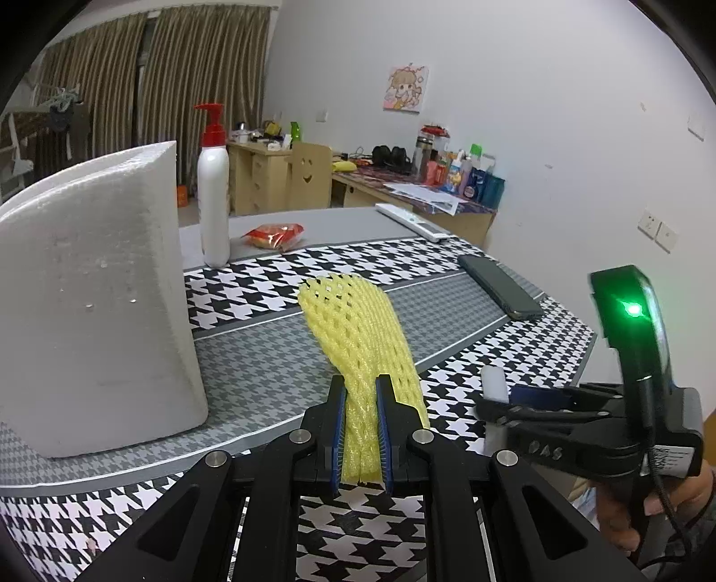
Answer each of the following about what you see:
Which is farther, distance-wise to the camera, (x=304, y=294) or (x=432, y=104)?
(x=432, y=104)

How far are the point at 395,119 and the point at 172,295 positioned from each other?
1.677m

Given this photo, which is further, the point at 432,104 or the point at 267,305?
the point at 432,104

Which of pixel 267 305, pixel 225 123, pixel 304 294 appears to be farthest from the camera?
pixel 225 123

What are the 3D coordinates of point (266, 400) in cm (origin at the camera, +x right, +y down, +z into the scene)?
(-6.8, 6.4, 18.3)

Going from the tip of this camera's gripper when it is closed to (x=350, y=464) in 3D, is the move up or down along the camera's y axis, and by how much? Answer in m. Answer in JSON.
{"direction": "down", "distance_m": 0.032}

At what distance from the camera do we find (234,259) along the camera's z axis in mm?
330

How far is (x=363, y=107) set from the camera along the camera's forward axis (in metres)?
1.474

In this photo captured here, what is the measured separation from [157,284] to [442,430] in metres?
0.200

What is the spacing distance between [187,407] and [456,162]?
129.4 centimetres

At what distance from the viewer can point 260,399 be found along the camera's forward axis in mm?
183

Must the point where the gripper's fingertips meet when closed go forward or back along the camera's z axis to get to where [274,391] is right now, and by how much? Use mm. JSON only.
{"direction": "forward", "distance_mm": 61}

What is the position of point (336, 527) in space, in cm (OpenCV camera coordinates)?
(-1.4, 12.3, 12.1)

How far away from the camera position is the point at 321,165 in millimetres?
1002

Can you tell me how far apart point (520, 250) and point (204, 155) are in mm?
1185

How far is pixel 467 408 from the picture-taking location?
0.678 feet

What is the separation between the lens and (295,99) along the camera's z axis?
208.1cm

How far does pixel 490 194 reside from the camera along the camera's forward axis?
101.7 cm

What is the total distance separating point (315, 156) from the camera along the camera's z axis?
1.009 meters

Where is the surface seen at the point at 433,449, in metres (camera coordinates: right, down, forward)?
(0.022, 0.041, 0.072)

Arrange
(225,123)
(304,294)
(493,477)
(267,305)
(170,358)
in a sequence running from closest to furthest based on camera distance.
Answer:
(493,477), (170,358), (304,294), (267,305), (225,123)

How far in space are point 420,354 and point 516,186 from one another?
3.600 feet

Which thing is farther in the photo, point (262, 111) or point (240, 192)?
point (262, 111)

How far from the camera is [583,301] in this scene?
0.857 m

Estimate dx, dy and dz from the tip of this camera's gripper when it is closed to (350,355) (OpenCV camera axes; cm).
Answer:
(-0.5, -1.5, -0.4)

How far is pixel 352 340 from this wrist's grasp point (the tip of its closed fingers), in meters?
0.022

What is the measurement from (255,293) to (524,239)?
1130 mm
